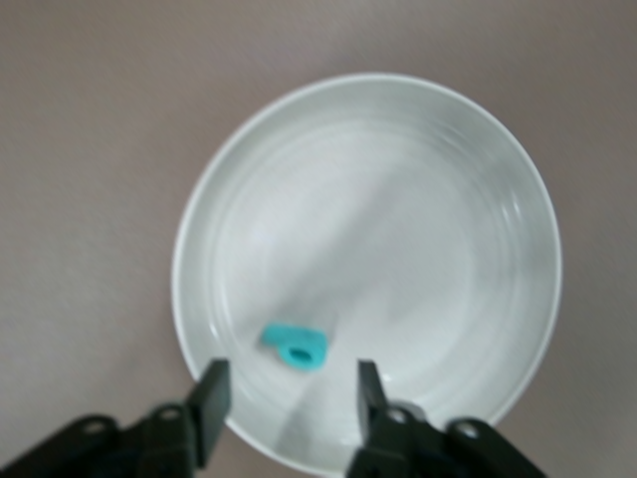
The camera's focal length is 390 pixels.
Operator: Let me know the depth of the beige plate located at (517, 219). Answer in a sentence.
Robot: Seen from the camera, the beige plate located at (517, 219) lies at a depth of 21.1 centimeters.
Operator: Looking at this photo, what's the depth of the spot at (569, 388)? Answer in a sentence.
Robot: The camera's distance to the spot at (569, 388) comes out to 24.3 centimeters.
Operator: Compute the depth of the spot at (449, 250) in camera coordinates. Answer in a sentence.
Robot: From where the picture was taken, the spot at (449, 250) is about 21.3 centimeters away.
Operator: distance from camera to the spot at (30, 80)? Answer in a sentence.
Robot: In camera coordinates, the spot at (30, 80) has a depth of 17.7 centimeters.
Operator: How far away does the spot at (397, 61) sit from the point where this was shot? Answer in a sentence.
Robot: Looking through the camera, the spot at (397, 61) is about 20.7 centimeters away.
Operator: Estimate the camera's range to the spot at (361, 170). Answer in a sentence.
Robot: In camera coordinates, the spot at (361, 170) has a depth of 19.9 centimeters.
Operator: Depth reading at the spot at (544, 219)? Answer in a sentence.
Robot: The camera's distance to the spot at (544, 219) comes out to 20.5 centimeters.
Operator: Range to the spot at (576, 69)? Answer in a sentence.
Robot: The spot at (576, 69) lies at roughly 22.6 centimeters from the camera.
